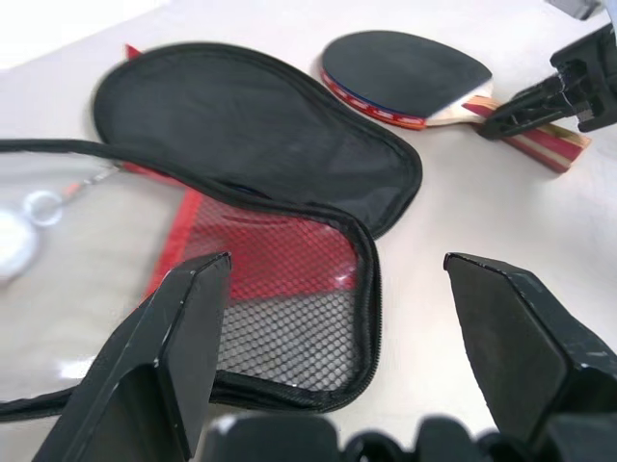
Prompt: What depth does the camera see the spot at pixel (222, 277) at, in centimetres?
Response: Maybe 9.5 cm.

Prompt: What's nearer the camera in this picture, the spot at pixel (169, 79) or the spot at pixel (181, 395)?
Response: the spot at pixel (181, 395)

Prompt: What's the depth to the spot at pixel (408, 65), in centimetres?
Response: Estimated at 36.1 cm.

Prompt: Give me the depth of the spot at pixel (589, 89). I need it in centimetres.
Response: The camera is 24.9 cm from the spot at pixel (589, 89).

